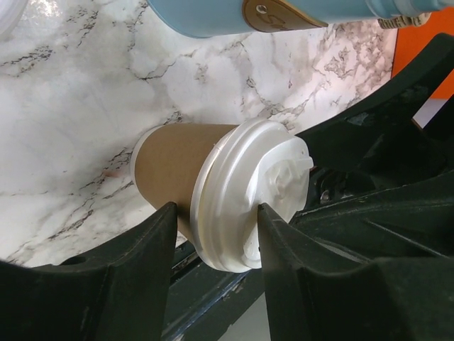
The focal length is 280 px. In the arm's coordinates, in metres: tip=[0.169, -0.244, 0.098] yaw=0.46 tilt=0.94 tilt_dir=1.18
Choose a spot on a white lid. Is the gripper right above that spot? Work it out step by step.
White lid: at (259, 165)
Going straight down, the gripper lands at: (217, 208)
Error right in the picture ~ 0.011 m
Error up in the picture ~ 0.026 m
Picture right, in the arm's axes = (cos(yaw), sin(yaw)) = (cos(0.46), sin(0.46)) = (0.896, 0.444)
Picture up, in the arm's axes = (-sin(yaw), cos(yaw)) = (-0.444, 0.896)
Move = error right * picture right + error up * picture up = 0.011 * (0.896, 0.444) + 0.026 * (-0.444, 0.896) = (-0.002, 0.028) m
New position = tip + move = (0.169, -0.244) + (-0.002, 0.028) = (0.167, -0.216) m
Length of the move = sqrt((-0.002)**2 + 0.028**2) = 0.028 m
Lined up (within 0.02 m)? 0.028 >= 0.02, so no
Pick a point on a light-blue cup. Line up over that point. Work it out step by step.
Light-blue cup: at (194, 18)
Going straight down, the gripper lands at: (217, 208)
Error right in the picture ~ 0.034 m (as if seen from straight overhead; perspective puts the point's pixel left of the landing spot)
Error up in the picture ~ 0.104 m
Picture right, in the arm's axes = (cos(yaw), sin(yaw)) = (cos(0.46), sin(0.46)) = (0.896, 0.444)
Picture up, in the arm's axes = (-sin(yaw), cos(yaw)) = (-0.444, 0.896)
Move = error right * picture right + error up * picture up = 0.034 * (0.896, 0.444) + 0.104 * (-0.444, 0.896) = (-0.016, 0.108) m
New position = tip + move = (0.169, -0.244) + (-0.016, 0.108) = (0.153, -0.136) m
Length of the move = sqrt((-0.016)**2 + 0.108**2) = 0.109 m
Lined up before moving (within 0.02 m)? 0.109 >= 0.02, so no
